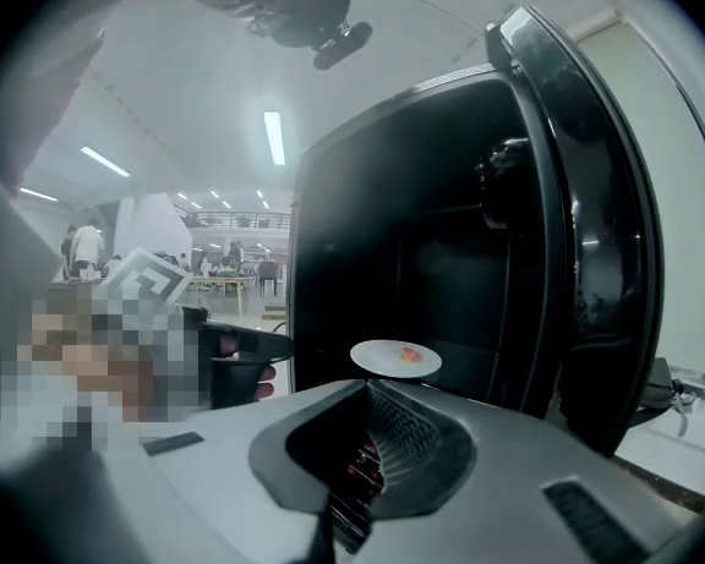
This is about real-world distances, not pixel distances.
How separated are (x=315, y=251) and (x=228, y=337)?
207mm

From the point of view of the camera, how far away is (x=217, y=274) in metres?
2.717

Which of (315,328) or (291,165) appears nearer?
(315,328)

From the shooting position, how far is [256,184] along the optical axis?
11.465 feet

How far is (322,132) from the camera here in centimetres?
215.1

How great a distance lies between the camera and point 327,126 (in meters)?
2.037

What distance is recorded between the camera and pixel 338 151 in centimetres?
25.0

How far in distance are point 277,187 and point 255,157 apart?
112.7cm

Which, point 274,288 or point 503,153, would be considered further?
point 274,288

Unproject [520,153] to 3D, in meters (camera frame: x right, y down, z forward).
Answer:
(0.141, -0.114, 0.106)

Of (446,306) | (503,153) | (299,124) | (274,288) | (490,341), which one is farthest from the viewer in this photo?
(274,288)

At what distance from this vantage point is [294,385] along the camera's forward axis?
0.308m

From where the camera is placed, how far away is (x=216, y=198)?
357.0 cm

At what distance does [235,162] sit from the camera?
104.49 inches

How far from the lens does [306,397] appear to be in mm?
77

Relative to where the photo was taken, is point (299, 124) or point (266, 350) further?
point (299, 124)

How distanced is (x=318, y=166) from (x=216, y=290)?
426.4cm

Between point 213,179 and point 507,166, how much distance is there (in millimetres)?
4633

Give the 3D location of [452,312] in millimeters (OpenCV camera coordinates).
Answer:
(233, 71, 396)

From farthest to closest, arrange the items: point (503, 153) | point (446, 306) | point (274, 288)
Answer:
point (274, 288)
point (446, 306)
point (503, 153)

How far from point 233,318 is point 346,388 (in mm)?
3288

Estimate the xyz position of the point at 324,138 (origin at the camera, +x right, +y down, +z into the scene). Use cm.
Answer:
(-4.5, -21.7, 24.5)

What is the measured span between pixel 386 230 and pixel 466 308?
26.9 centimetres
